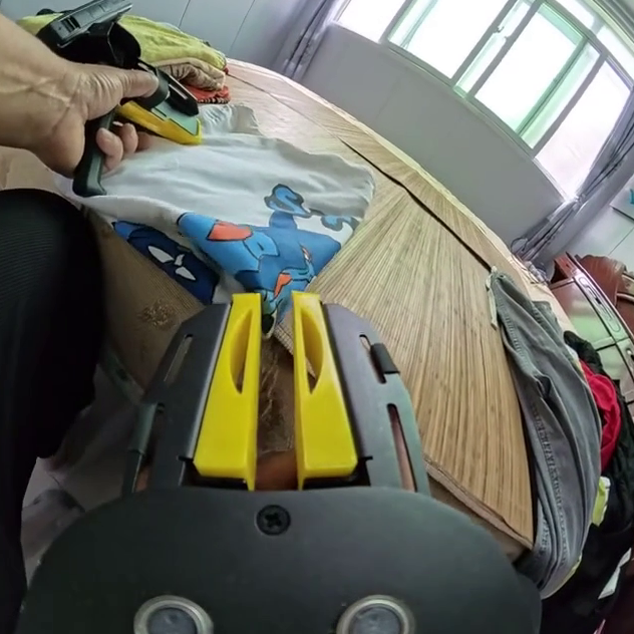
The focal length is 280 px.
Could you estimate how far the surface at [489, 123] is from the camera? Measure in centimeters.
That's 154.0cm.

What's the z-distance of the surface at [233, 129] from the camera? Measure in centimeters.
Looks like 34.4cm.

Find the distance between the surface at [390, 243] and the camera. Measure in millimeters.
439mm or so.

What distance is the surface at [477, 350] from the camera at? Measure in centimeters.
Its depth is about 39.3cm.

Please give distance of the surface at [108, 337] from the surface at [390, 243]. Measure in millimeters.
The distance is about 415mm.

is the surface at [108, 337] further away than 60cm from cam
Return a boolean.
False

